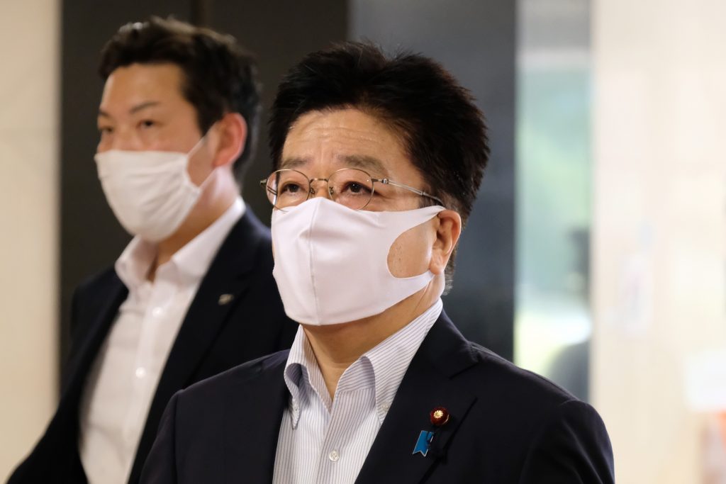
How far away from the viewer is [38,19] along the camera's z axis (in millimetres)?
6340

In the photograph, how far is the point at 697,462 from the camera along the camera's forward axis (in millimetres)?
6074

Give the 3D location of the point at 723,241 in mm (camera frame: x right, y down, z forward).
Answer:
(1223, -2, 6062)

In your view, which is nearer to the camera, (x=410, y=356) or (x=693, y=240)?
(x=410, y=356)

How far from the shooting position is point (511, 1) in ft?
18.1

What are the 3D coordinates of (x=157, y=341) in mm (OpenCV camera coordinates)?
(-555, 269, 4812)

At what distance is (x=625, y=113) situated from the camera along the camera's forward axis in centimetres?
592

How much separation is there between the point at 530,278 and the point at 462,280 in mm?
352

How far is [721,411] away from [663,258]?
572mm

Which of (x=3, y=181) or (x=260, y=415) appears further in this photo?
(x=3, y=181)

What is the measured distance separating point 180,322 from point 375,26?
1.07 m

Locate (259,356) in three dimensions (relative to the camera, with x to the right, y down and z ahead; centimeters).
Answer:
(-26, 28, 443)

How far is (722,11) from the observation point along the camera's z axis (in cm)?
612

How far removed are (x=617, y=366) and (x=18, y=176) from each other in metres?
2.22

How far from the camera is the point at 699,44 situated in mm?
6102

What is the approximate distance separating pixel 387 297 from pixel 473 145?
0.36m

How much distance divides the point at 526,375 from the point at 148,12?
3267 mm

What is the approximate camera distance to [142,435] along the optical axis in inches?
174

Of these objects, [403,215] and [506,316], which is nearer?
[403,215]

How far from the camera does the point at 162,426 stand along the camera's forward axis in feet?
11.1

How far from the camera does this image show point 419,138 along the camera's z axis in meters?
3.14
